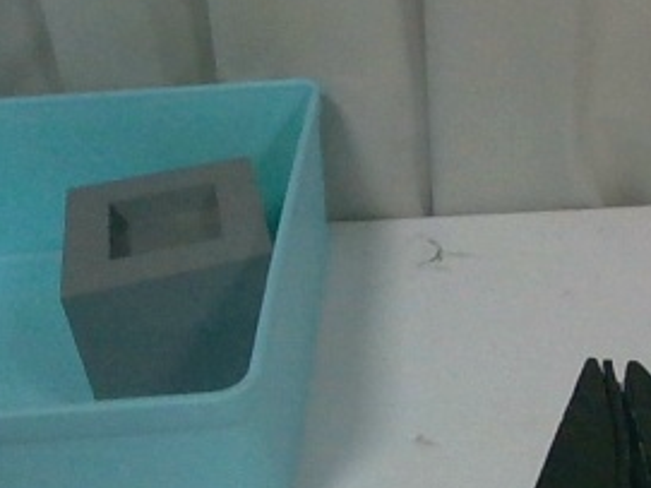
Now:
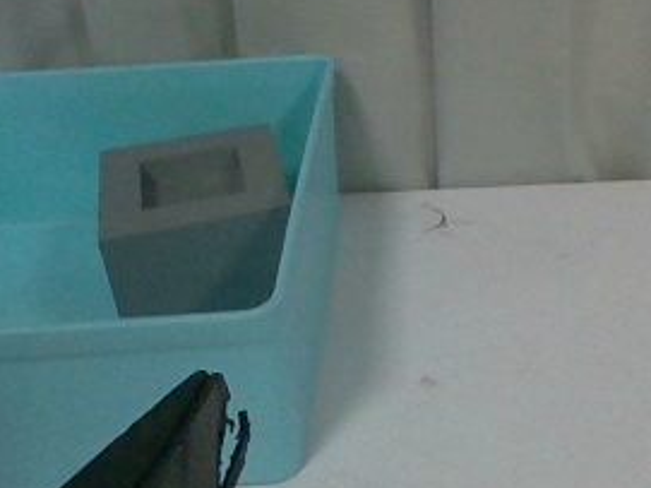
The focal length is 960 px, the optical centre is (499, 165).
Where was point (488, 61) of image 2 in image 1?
[486, 84]
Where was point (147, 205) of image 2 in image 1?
[116, 254]
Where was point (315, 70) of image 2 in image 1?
[299, 96]
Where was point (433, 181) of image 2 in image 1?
[428, 208]
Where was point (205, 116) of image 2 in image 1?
[182, 145]
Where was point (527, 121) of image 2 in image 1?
[528, 146]
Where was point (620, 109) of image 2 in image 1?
[627, 132]
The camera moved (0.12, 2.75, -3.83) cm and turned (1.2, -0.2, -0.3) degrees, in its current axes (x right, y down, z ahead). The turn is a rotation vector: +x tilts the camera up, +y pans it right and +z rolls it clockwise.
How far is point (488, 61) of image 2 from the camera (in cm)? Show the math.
In image 1: (486, 84)
Lens distortion: small
Corrected for the turn = (486, 84) rotated by (-1.2, 0.2, 0.3) degrees = (490, 104)
Disparity in y = 104 - 61 = 43 px
Pixels from centre = 104 - 165 = -61 px
Depth = (focal length * move down - pixels from centre * move ahead) / disparity = (960 * 2.75 - (-61) * (-3.83)) / 43 = (2640 - 233.63) / 43 = 2406.37 / 43 = 56.0 cm
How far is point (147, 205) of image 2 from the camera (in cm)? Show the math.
In image 1: (116, 254)
Lens distortion: small
Corrected for the turn = (116, 254) rotated by (-1.2, 0.2, 0.3) degrees = (119, 272)
Disparity in y = 272 - 205 = 67 px
Pixels from centre = 272 - 165 = 107 px
Depth = (focal length * move down - pixels from centre * move ahead) / disparity = (960 * 2.75 - 107 * (-3.83)) / 67 = (2640 - (-409.81)) / 67 = 3049.81 / 67 = 45.5 cm
